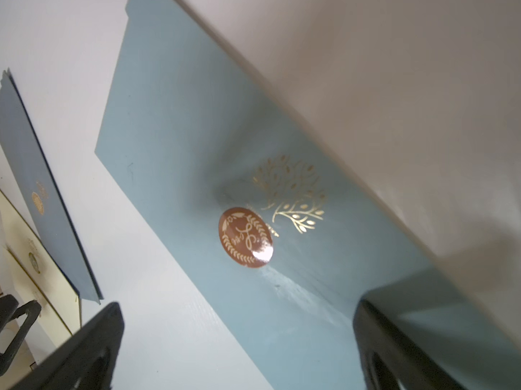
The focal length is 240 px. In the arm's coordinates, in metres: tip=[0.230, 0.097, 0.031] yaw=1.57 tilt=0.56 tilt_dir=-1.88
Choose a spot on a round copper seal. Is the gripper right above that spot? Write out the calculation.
Round copper seal: pixel (243, 230)
Where the gripper would land: (268, 274)
Offset right in the picture ~ -0.014 m
Offset up in the picture ~ 0.019 m
Picture right, in the arm's axes = (cos(yaw), sin(yaw)) = (cos(1.57), sin(1.57)) = (0.001, 1.000)
Picture up, in the arm's axes = (-sin(yaw), cos(yaw)) = (-1.000, 0.001)
Move = offset right * picture right + offset up * picture up = -0.014 * (0.001, 1.000) + 0.019 * (-1.000, 0.001) = (-0.019, -0.014) m
New position = tip + move = (0.230, 0.097) + (-0.019, -0.014) = (0.211, 0.083) m
Length of the move = sqrt((-0.019)**2 + (-0.014)**2) = 0.024 m
Lined up (within 0.02 m)? 0.024 >= 0.02, so no
